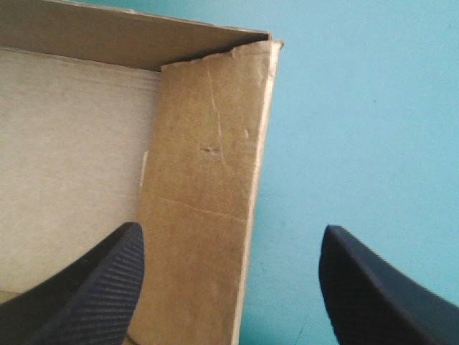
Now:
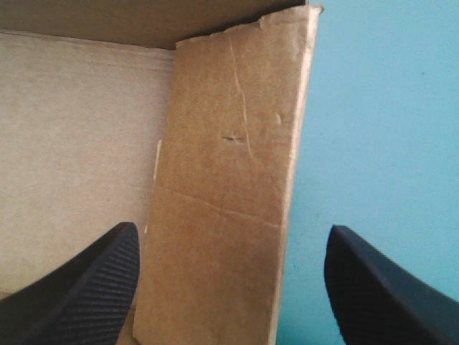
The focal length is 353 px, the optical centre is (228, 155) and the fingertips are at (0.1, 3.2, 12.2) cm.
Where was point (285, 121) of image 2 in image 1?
[252, 135]
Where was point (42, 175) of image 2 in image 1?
[32, 181]
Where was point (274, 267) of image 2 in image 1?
[241, 253]
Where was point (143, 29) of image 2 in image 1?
[129, 52]
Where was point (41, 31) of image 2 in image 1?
[33, 48]
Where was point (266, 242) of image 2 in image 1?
[235, 234]
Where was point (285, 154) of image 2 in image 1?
[251, 162]
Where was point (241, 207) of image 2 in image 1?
[215, 206]
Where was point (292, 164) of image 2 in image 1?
[257, 170]
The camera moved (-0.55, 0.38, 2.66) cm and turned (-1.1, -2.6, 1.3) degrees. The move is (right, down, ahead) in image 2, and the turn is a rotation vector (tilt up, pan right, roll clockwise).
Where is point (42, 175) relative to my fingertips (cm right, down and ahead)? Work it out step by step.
Match in image 1: (32, 181)
Lens distortion: small
Without the rotation = (32, 181) rotated by (1.1, 2.6, -1.3) degrees = (53, 178)
Disparity in x = 53 − 42 = 11 px
Pixels from centre = 53 − 228 = -175 px
Depth = (focal length × move right − pixels from centre × move ahead) ÷ disparity = (353 × (-0.55) − (-175) × 2.66) ÷ 11 = (-194.15 − (-465.5)) ÷ 11 = 271.35 ÷ 11 = 24.7 cm
Right of the camera = (x − centre x) × depth ÷ focal length = (42 − 228) × 24.7 ÷ 353 = -13.0 cm
Down from the camera = (y − centre y) × depth ÷ focal length = (175 − 155) × 24.7 ÷ 353 = 1.4 cm
From the fingertips = (right, down, depth) − fingertips = (-13.0, 1.4, 24.7) − (0.1, 3.2, 12.2) = (-13.1, -1.8, 12.5) cm
Would the fingertips close on that exact spot? no
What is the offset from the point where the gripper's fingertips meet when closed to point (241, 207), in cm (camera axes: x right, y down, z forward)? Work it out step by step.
Match in image 1: (215, 206)
Lens distortion: small, but the point shifts too little to triangulate reliably
Estimated depth ≈ 15.1 cm
Right of the camera = (x − centre x) × depth ÷ focal length = (241 − 228) × 15.1 ÷ 353 = 0.6 cm
Down from the camera = (y − centre y) × depth ÷ focal length = (207 − 155) × 15.1 ÷ 353 = 2.2 cm
From the fingertips = (right, down, depth) − fingertips = (0.6, 2.2, 15.1) − (0.1, 3.2, 12.2) = (0.5, -1.0, 2.9) cm
Would the fingertips close on that exact spot? no
